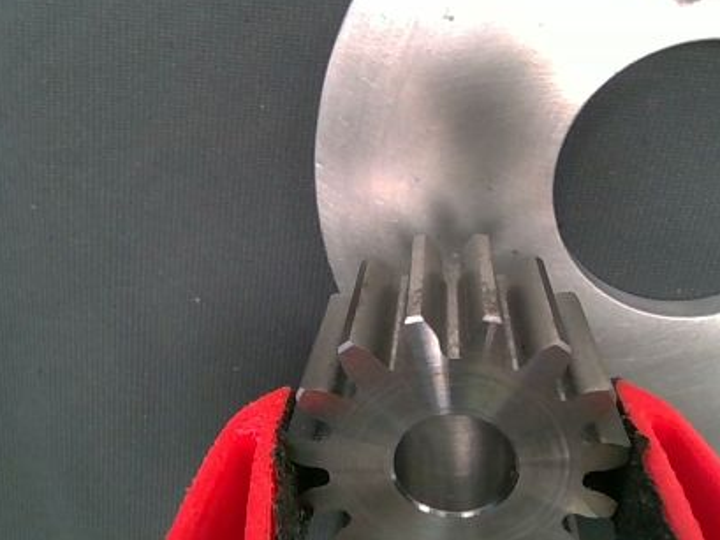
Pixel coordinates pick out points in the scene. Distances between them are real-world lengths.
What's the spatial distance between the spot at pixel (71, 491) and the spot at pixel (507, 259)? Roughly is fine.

The spot at pixel (71, 491) and the spot at pixel (507, 259) sit about 12 cm from each other.

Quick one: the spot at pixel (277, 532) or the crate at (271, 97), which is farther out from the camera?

The camera can't see the crate from here.

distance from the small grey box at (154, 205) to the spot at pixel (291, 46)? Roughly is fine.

I can't find the small grey box in this picture.

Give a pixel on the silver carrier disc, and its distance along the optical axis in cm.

(435, 109), 11 cm

